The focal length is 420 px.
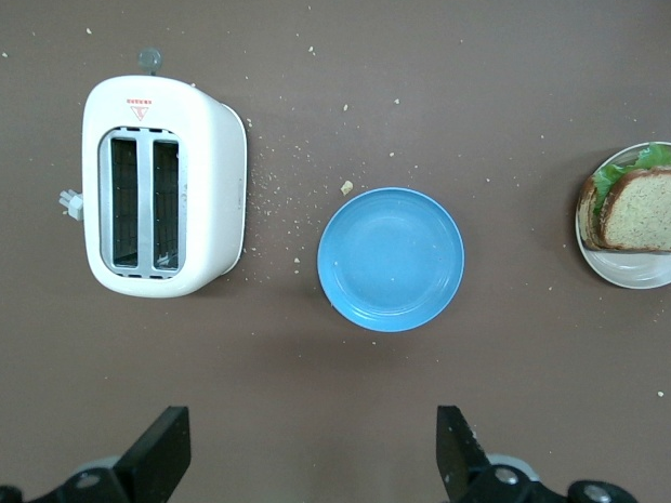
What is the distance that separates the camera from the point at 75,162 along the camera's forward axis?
0.57 metres

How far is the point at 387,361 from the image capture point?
61.2 centimetres

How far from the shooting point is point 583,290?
1.942 feet

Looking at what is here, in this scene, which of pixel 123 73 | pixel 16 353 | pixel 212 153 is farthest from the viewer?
pixel 16 353

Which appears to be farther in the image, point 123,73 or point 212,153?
point 123,73

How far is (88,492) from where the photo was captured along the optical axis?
9.9cm

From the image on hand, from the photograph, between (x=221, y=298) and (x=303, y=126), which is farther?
(x=221, y=298)

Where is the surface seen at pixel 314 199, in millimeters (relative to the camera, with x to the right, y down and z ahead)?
(-29, -71, 577)

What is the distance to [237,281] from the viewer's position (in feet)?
1.96

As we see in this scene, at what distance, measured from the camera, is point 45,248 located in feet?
1.94

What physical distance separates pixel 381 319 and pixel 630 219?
338 mm

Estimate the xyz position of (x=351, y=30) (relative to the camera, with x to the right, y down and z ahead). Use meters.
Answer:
(0.020, -0.286, 0.543)

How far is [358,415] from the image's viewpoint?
0.63 m

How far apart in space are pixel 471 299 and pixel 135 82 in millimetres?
488

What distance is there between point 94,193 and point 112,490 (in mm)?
386

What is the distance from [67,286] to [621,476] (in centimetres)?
88.1

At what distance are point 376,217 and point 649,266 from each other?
38.6cm

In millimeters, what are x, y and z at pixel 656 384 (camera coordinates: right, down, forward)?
(479, 199, 612)

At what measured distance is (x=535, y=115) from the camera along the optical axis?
556 millimetres

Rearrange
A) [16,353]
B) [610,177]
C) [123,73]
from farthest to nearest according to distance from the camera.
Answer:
[16,353] > [123,73] > [610,177]

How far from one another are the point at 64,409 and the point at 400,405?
1.663 feet

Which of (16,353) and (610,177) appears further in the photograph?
(16,353)

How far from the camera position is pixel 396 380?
2.022 feet
